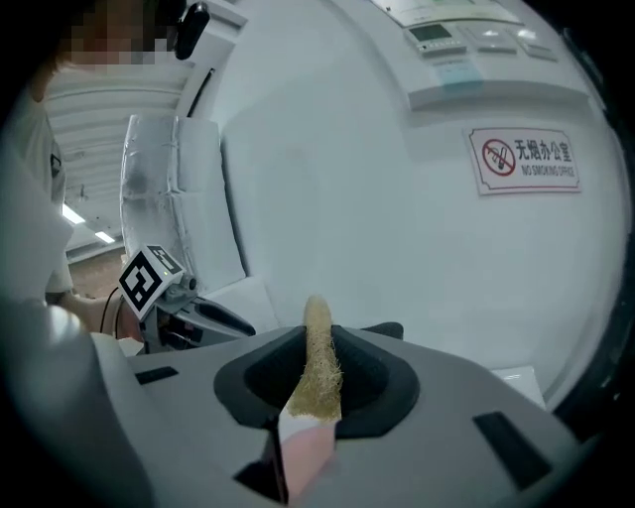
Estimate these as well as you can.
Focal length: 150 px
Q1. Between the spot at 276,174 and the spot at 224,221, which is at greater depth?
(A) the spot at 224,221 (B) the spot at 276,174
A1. A

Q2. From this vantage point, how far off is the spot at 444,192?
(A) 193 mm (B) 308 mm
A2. A

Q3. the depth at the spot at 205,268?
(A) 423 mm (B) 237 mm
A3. A

